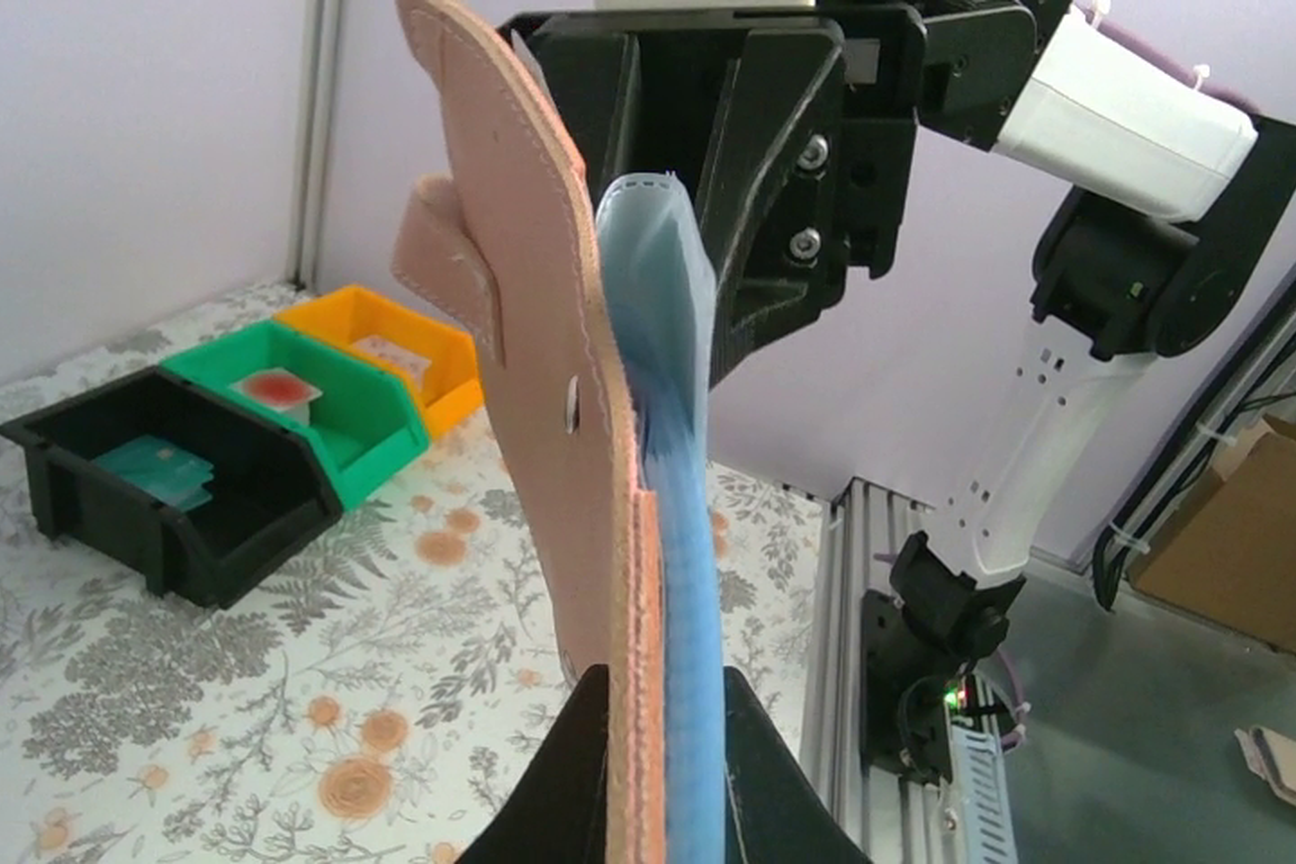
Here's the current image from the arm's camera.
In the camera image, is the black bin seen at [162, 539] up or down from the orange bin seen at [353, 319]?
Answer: Down.
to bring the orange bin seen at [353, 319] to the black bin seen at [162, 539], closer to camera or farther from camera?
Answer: Closer.
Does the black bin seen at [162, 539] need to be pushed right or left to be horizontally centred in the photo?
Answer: Right.
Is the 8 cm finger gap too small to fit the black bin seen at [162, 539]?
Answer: Yes.
